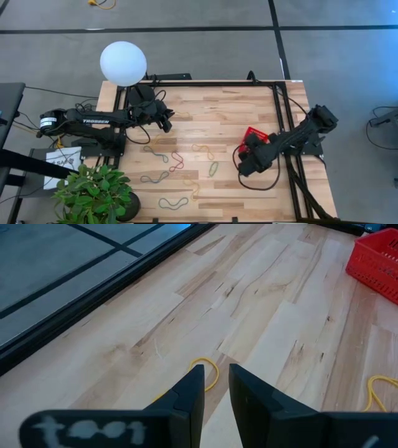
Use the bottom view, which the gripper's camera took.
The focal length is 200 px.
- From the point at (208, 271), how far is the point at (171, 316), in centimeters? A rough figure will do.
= 13
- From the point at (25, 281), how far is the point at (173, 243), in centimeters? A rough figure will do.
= 186
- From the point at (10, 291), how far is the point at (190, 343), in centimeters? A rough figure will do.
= 197
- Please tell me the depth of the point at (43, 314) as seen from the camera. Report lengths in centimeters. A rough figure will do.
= 141
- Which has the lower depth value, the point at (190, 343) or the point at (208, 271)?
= point at (190, 343)
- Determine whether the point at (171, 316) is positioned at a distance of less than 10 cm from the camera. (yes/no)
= No
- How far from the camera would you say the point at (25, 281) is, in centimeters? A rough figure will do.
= 162
